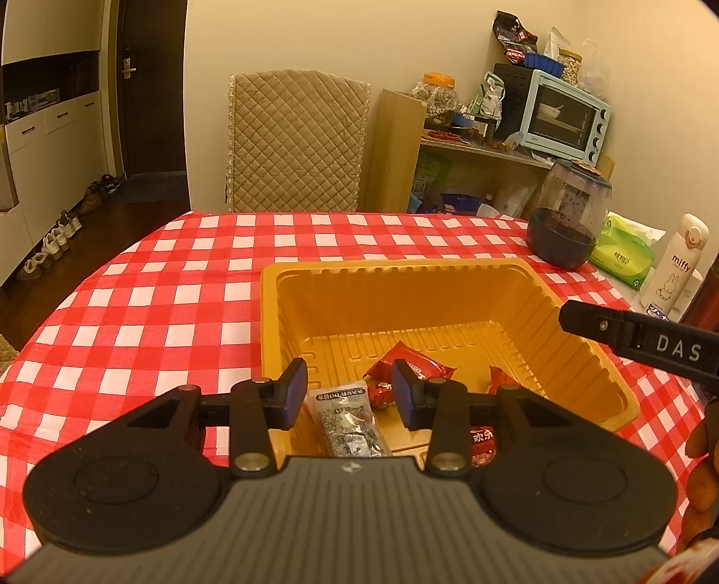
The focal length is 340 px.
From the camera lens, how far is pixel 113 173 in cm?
232.5

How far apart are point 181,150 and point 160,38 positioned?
1.06 meters

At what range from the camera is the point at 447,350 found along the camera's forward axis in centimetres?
31.1

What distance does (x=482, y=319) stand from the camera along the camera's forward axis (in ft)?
1.14

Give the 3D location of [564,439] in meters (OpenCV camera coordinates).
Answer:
(0.048, 0.035, 0.058)

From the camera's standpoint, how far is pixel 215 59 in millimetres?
932

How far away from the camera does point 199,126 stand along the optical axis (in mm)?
1068

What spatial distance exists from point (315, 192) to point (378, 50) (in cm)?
60.1

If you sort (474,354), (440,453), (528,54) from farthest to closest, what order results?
1. (528,54)
2. (474,354)
3. (440,453)

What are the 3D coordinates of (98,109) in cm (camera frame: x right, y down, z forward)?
(-207.9, -143.8, 189.0)

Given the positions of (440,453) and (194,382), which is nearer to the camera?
(440,453)

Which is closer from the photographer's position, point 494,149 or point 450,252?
point 450,252

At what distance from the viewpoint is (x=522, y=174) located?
46.12 inches

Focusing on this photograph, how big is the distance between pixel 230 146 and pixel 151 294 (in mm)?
744

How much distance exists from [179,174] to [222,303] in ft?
9.32

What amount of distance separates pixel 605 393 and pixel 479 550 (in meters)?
0.27

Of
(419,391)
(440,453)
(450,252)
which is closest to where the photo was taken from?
(440,453)

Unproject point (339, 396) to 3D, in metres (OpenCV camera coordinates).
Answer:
(-0.008, 0.082, 0.232)

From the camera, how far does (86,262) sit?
1.55 metres

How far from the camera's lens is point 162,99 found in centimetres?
217.4

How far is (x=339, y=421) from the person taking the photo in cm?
21.5

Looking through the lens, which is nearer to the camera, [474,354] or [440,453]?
[440,453]

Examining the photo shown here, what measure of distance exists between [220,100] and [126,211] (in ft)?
5.14
